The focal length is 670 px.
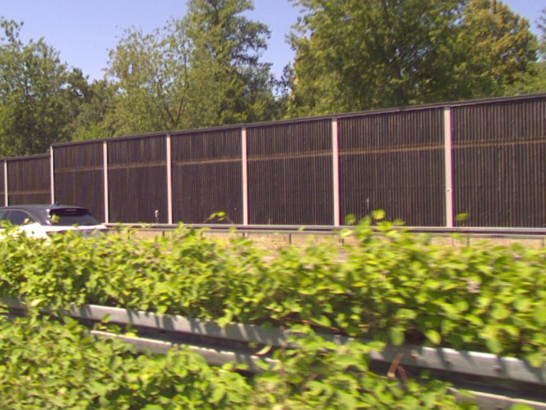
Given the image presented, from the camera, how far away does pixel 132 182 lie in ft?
102

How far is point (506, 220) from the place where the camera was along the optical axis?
23348 millimetres

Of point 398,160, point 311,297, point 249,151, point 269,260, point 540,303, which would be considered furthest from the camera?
point 249,151

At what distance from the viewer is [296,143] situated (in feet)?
88.2

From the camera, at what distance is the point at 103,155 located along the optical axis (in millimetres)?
32027

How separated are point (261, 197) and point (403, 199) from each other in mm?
5634

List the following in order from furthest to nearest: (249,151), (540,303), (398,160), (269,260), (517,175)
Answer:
(249,151)
(398,160)
(517,175)
(269,260)
(540,303)

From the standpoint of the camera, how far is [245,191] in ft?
92.0

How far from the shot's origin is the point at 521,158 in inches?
910

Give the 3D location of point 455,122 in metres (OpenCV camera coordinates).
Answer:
(5.88, -2.69, 24.05)

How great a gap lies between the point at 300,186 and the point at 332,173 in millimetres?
1433

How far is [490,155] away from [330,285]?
2076 centimetres

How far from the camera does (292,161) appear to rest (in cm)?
2700

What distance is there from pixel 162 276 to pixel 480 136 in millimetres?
20449

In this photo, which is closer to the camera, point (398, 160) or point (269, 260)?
point (269, 260)

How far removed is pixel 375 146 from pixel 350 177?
4.63ft

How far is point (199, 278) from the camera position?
15.0 feet

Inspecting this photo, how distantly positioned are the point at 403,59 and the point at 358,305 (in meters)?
23.6

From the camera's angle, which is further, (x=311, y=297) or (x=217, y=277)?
(x=217, y=277)

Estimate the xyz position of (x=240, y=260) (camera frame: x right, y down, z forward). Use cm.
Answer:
(-23, 37, 454)

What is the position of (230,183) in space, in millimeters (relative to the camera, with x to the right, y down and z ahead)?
(-1838, -886, 28426)

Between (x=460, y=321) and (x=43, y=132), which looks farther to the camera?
(x=43, y=132)

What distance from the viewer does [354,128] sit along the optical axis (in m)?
25.7
